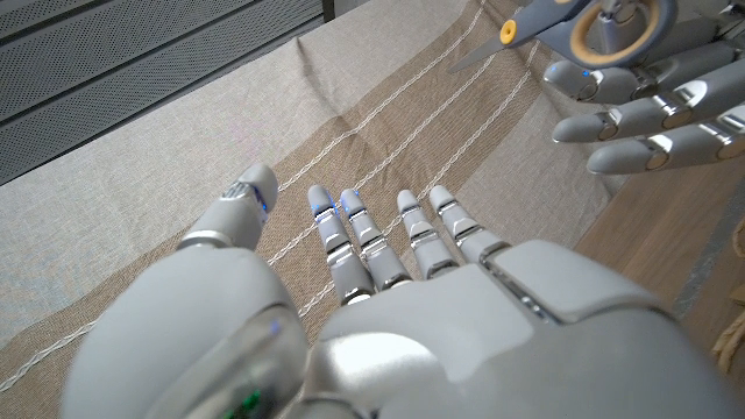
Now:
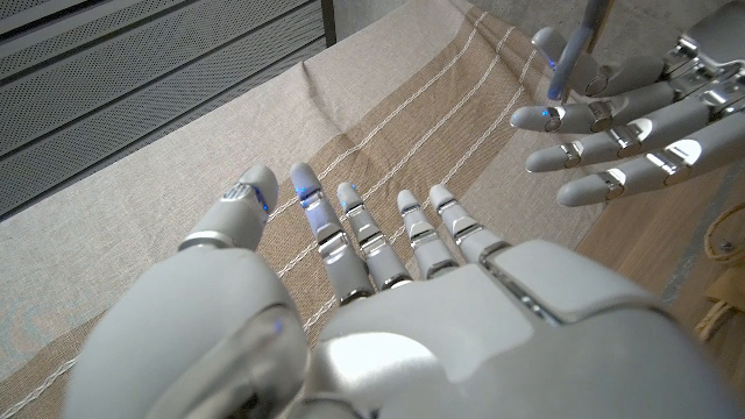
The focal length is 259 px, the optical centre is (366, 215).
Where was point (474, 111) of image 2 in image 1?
[478, 95]
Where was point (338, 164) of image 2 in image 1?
[333, 148]
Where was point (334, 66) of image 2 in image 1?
[331, 44]
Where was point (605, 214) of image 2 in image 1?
[611, 207]
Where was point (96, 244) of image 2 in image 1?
[72, 228]
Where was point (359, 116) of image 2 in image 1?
[356, 98]
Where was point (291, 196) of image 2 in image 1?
[284, 180]
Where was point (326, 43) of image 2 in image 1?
[324, 21]
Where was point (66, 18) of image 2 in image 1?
out of view
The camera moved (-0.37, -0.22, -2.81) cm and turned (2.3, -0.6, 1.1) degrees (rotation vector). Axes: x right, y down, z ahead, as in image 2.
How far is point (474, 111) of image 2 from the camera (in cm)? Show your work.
In image 1: (478, 95)
Lens distortion: small, but non-square pixels can throw off triangulation
Depth by eye ~ 71.5 cm
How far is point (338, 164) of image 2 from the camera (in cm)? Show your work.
In image 1: (333, 148)
Lens distortion: small
With the camera's turn undone = (333, 148) rotated by (-2.3, 0.6, -1.1) degrees = (335, 160)
Disparity in y = 160 - 164 = -4 px, too small to triangulate
Depth by eye ~ 61.7 cm
